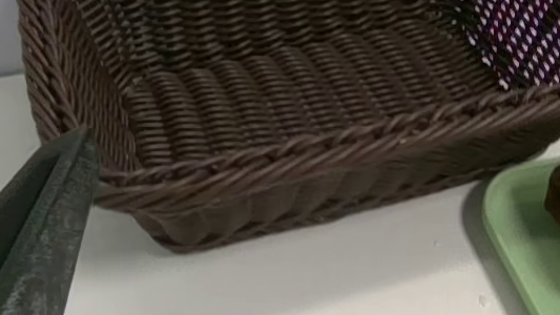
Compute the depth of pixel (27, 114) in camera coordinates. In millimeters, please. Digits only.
422
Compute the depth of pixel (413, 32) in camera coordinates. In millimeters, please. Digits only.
451
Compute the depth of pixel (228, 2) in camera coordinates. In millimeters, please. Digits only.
418
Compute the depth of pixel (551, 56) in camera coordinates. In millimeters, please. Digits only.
386
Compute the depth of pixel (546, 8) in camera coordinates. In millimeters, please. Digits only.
387
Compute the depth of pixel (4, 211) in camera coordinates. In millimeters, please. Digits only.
96
